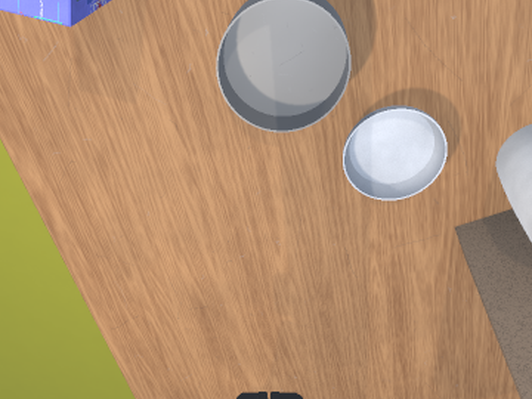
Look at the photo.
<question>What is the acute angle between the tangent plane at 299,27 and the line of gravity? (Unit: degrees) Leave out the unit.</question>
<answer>90</answer>
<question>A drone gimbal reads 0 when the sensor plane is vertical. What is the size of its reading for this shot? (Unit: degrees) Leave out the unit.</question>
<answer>60</answer>
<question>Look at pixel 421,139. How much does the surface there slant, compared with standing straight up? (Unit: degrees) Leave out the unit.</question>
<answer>90</answer>
